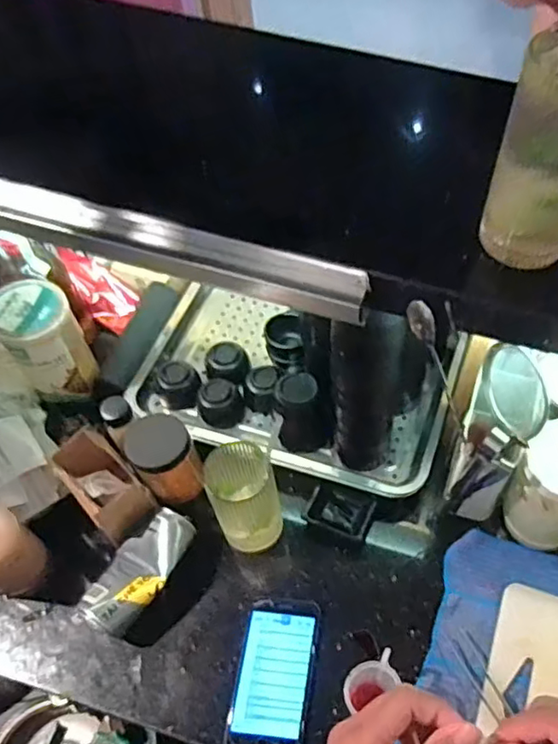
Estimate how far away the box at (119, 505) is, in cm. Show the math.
Edge pixels: (66, 440), (139, 528)
Actual size ≈ 12.7 cm
Apparent size = √((139 − 66)² + (528 − 440)²) = 114 px
Focal length ≈ 610 px
Depth = focal length × actual size / apparent size = 610 × 12.7 / 114 = 68.0 cm
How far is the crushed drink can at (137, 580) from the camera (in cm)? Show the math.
Edge pixels: (181, 514), (96, 627)
Actual size ≈ 15.4 cm
Apparent size = √((181 − 96)² + (627 − 514)²) = 141 px
Depth = focal length × actual size / apparent size = 610 × 15.4 / 141 = 66.6 cm
